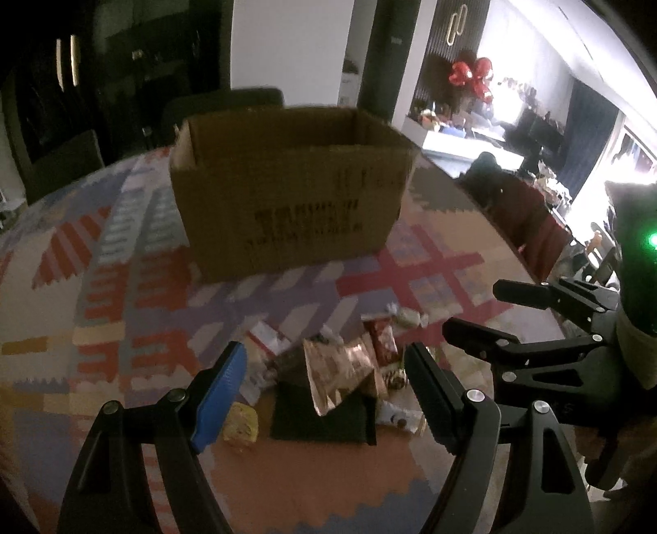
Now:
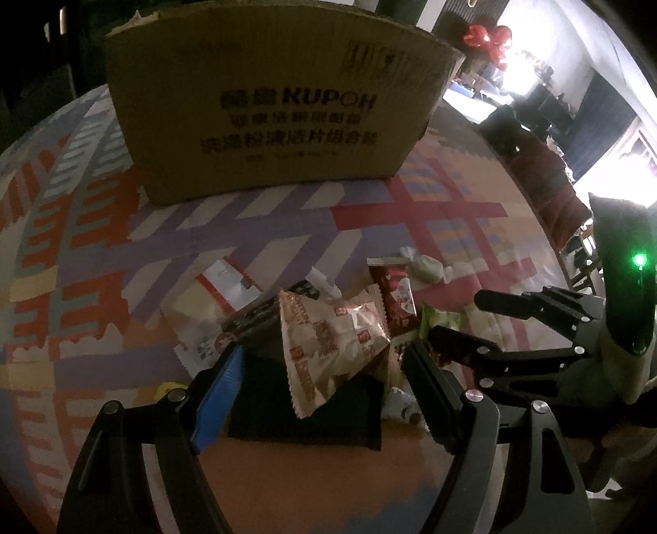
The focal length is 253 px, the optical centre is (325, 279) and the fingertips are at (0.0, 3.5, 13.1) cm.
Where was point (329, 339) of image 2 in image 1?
[334, 366]
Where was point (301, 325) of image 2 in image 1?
[317, 359]
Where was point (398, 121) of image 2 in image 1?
[376, 213]
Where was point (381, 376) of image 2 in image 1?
[373, 394]
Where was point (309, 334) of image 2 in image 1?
[322, 364]
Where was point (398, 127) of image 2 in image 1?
[377, 217]
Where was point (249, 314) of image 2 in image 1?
[284, 356]
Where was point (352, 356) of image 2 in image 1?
[349, 376]
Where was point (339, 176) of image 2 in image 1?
[339, 256]
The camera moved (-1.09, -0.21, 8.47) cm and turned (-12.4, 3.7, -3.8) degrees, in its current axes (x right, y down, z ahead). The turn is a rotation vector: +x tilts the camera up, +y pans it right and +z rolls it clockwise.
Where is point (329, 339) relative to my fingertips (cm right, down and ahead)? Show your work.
In image 1: (334, 366)
Lens distortion: too large to triangulate
Depth by eye ≈ 11.9 cm
Right of the camera = (x - centre x) · depth / focal length = (329 - 325) · 11.9 / 253 = 0.2 cm
Down from the camera = (y - centre y) · depth / focal length = (339 - 279) · 11.9 / 253 = 2.8 cm
From the fingertips = (right, down, depth) - fingertips = (0.2, 2.8, 11.9) - (0.0, 3.5, 13.1) = (0.2, -0.7, -1.2) cm
Between the fingers? yes
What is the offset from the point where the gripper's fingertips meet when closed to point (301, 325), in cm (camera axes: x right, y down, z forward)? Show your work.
In image 1: (317, 359)
Lens distortion: too large to triangulate
Depth by eye ≈ 12.1 cm
Right of the camera = (x - centre x) · depth / focal length = (301 - 325) · 12.1 / 253 = -1.1 cm
Down from the camera = (y - centre y) · depth / focal length = (325 - 279) · 12.1 / 253 = 2.2 cm
From the fingertips = (right, down, depth) - fingertips = (-1.1, 2.2, 12.1) - (0.0, 3.5, 13.1) = (-1.1, -1.3, -1.0) cm
Between the fingers? maybe
